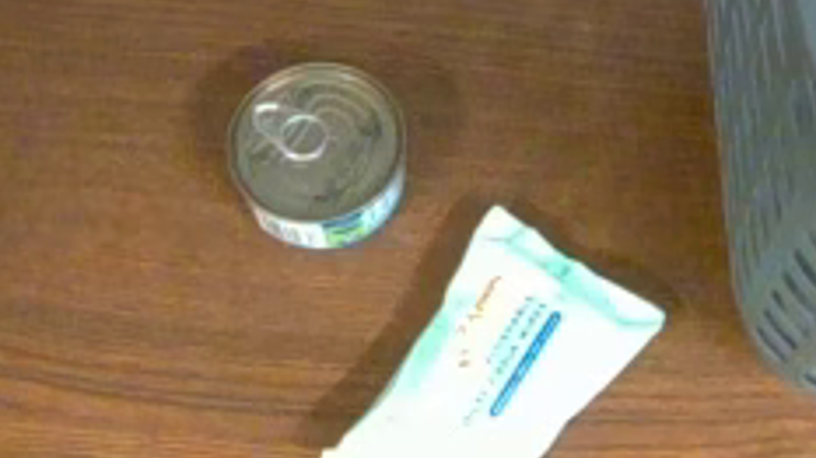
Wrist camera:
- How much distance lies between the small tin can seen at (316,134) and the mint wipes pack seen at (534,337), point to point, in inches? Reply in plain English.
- From the small tin can seen at (316,134) to the mint wipes pack seen at (534,337) it is 4.9 inches.
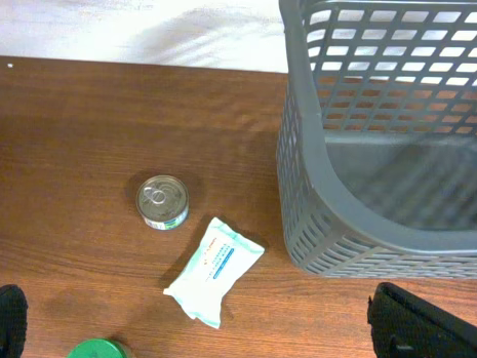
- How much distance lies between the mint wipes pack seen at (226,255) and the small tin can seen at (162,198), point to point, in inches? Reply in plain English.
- From the mint wipes pack seen at (226,255) to the small tin can seen at (162,198) it is 4.8 inches.
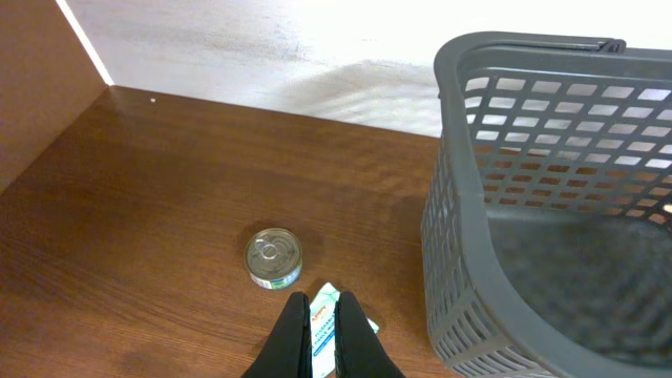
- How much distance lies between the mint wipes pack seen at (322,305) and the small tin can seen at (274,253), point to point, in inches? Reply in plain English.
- From the mint wipes pack seen at (322,305) to the small tin can seen at (274,253) it is 3.6 inches.
